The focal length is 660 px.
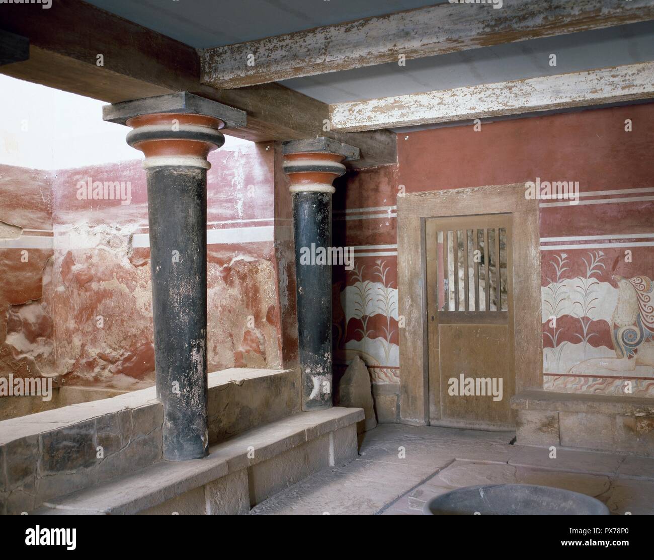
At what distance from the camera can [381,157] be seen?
6254 mm

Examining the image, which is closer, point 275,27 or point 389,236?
point 275,27

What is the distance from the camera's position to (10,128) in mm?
6141

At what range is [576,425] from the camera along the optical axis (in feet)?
17.5

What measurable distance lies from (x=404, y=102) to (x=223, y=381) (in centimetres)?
254

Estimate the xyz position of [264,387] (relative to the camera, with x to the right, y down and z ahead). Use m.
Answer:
(-0.47, 0.81, 4.98)

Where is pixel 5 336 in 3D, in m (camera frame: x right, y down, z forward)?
(-2.93, 0.52, 6.04)

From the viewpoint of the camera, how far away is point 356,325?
6.71m

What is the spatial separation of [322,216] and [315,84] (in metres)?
1.09

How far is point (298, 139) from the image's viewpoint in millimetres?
5250

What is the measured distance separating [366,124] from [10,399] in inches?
162

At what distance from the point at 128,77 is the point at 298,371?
275 cm

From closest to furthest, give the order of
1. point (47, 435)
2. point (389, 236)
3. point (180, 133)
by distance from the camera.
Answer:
point (47, 435) → point (180, 133) → point (389, 236)

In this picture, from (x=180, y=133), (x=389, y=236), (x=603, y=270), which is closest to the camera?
(x=180, y=133)

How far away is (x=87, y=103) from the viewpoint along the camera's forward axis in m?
6.50

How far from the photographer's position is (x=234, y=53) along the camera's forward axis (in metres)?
3.96

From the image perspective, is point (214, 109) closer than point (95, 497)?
No

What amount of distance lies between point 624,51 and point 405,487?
3.18 metres

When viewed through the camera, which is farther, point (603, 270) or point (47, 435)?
point (603, 270)

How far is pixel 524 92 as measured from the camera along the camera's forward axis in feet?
15.8

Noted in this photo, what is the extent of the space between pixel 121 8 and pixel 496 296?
406 centimetres

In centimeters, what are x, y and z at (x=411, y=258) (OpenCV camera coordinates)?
(82, -20, 636)

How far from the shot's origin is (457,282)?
6.21 m
